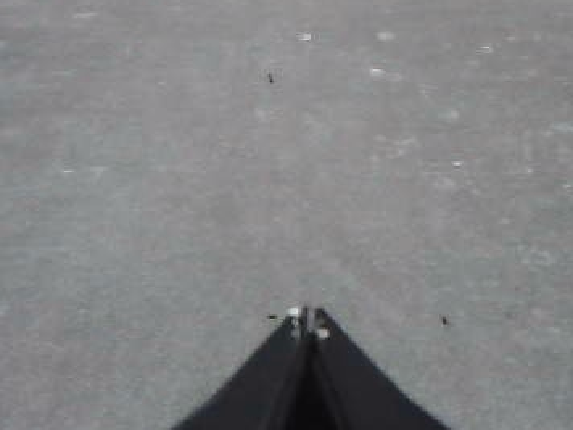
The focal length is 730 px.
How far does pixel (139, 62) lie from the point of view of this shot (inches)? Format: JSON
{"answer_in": 21.1}
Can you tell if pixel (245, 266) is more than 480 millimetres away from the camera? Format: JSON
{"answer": false}
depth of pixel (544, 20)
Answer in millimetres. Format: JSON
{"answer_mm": 613}
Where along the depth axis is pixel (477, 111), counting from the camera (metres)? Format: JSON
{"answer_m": 0.469}
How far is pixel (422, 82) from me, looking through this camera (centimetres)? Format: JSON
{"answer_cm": 50.7}
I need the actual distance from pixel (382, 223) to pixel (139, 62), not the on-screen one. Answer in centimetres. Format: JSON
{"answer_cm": 25.8}
